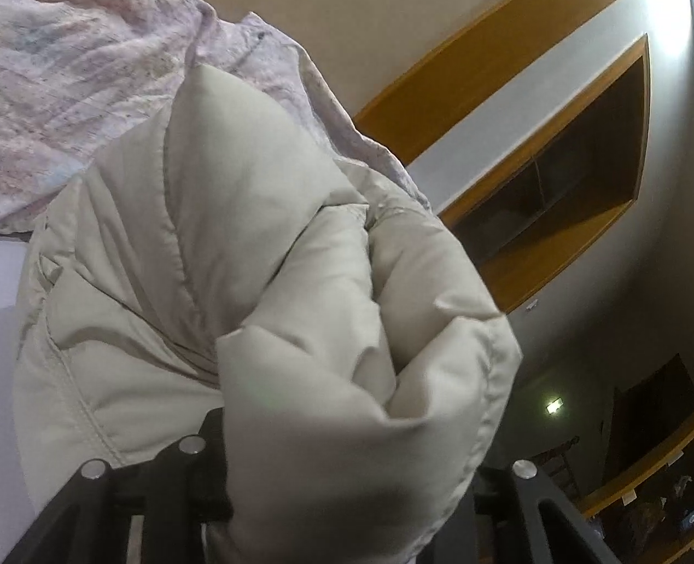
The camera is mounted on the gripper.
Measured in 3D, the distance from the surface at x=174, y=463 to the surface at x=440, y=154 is 0.730 m.
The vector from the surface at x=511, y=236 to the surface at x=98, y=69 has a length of 1.768 m.
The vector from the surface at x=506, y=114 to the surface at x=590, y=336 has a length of 3.508 m.
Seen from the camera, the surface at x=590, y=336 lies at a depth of 3.031 m.
